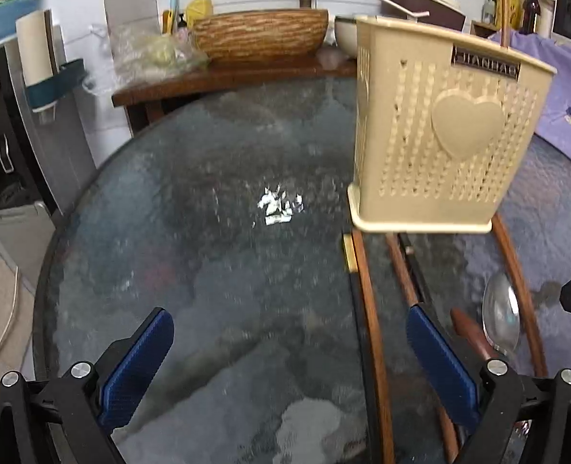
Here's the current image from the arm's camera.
When the spot at pixel x=479, y=225 and the spot at pixel x=515, y=286 are compared by camera distance, the farther is the spot at pixel x=479, y=225.
The estimated depth of the spot at pixel x=48, y=144 from the camera is 0.543 m.
In camera coordinates, the spot at pixel x=268, y=422 has a depth of 0.132 m.
